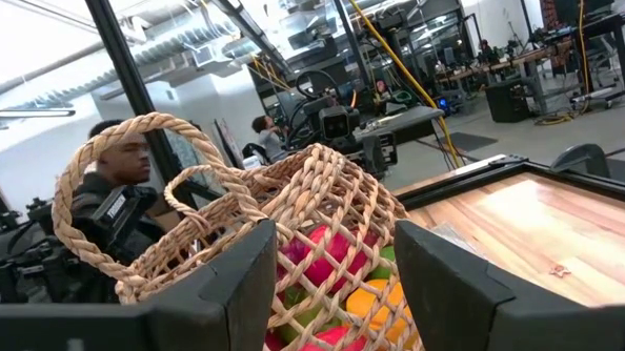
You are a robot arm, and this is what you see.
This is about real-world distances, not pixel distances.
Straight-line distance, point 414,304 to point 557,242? 472mm
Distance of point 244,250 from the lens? 81mm
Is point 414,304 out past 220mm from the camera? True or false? False
